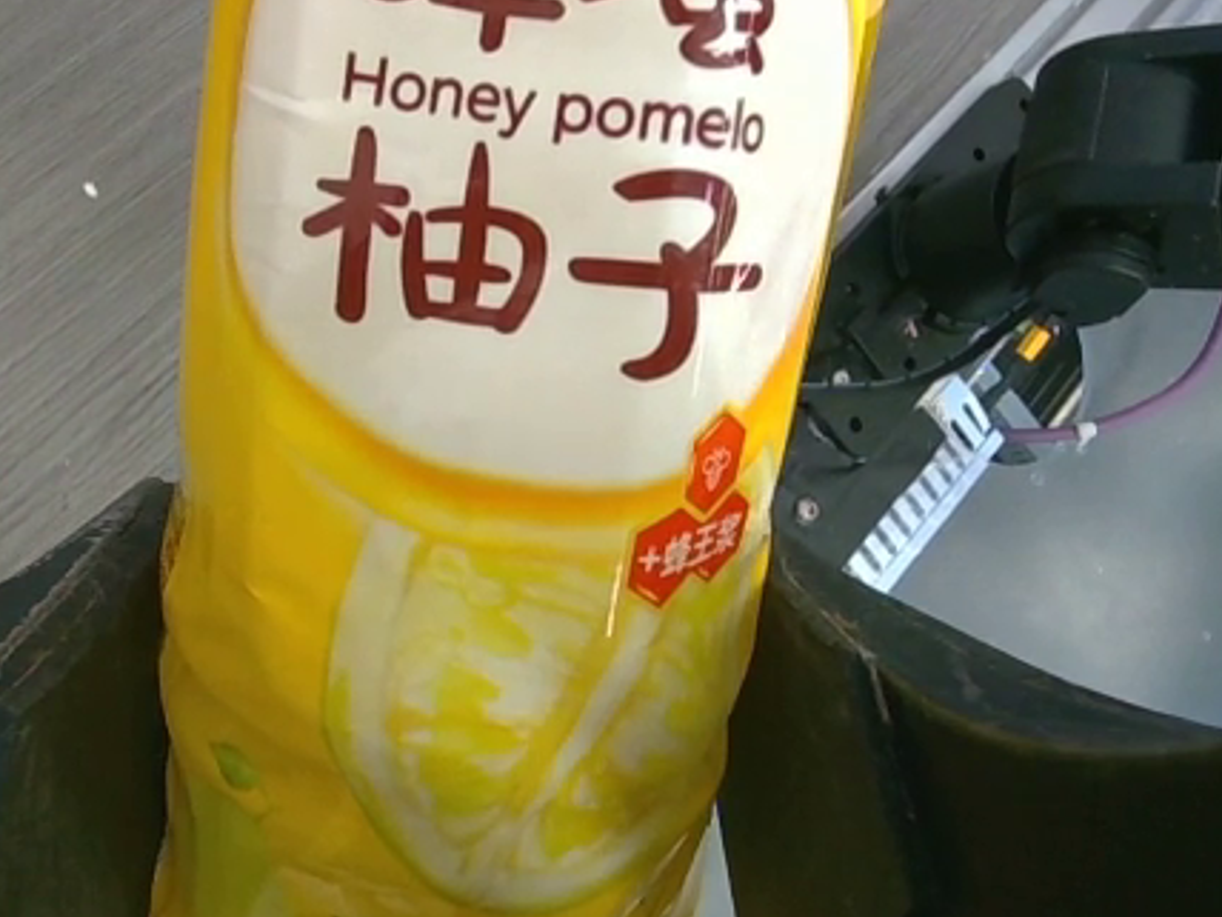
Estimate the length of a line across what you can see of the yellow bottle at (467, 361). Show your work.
Real size ≈ 5.5 cm
Edge pixels: (186, 329), (793, 400)
Size in pixels = √((793 - 186)² + (400 - 329)²) = 611 px
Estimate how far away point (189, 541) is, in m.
0.106
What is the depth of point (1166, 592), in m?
0.522
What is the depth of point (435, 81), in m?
0.091
